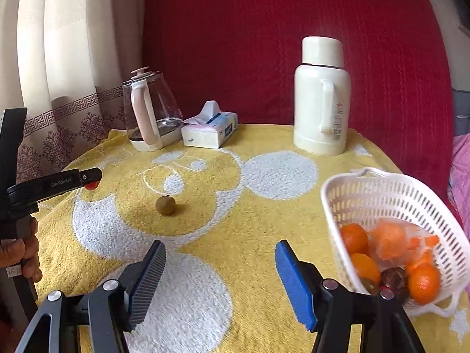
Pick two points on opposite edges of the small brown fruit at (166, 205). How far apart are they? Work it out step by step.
True span ≈ 3.0 cm
Opposite edges: (155, 208), (176, 203)
Span in pixels = sqrt((176 - 155)^2 + (208 - 203)^2) = 22 px
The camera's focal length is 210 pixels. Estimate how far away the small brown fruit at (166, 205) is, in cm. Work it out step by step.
Distance from the camera = focal length * true span / span in pixels = 210 * 3.0 / 22 = 28.6 cm
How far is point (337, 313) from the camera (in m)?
0.06
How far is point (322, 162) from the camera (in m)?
0.35
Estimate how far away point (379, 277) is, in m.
0.13
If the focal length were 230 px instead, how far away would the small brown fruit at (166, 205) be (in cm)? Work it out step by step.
Distance from the camera = focal length * true span / span in pixels = 230 * 3.0 / 22 = 31.4 cm
